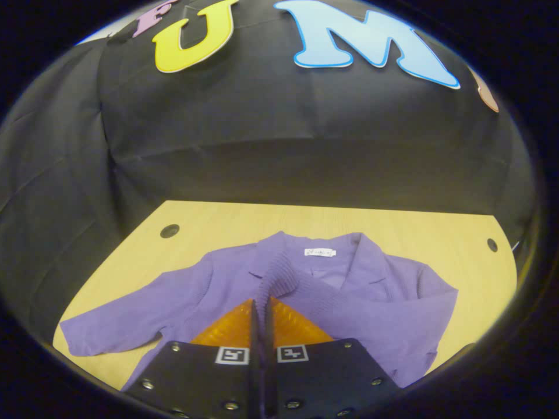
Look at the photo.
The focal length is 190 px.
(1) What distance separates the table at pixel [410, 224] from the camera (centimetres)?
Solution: 34.1 cm
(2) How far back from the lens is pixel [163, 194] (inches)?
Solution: 21.5 in
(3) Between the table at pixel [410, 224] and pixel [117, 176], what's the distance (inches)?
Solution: 38.6 in
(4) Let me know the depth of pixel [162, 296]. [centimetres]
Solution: 23.0 cm
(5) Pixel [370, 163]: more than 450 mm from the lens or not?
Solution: no
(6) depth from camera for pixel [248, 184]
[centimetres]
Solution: 44.7 cm
